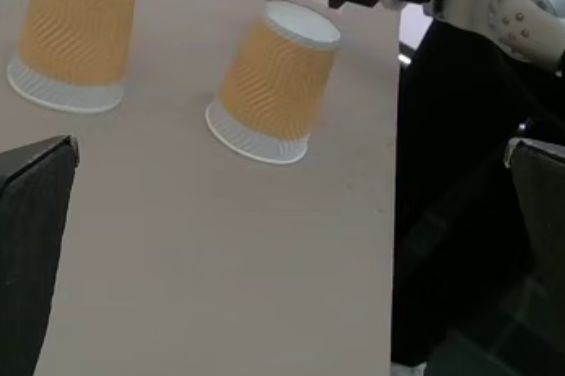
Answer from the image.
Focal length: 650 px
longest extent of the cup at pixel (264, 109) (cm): 10.1
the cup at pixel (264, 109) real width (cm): 6.0
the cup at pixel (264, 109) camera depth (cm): 40.2
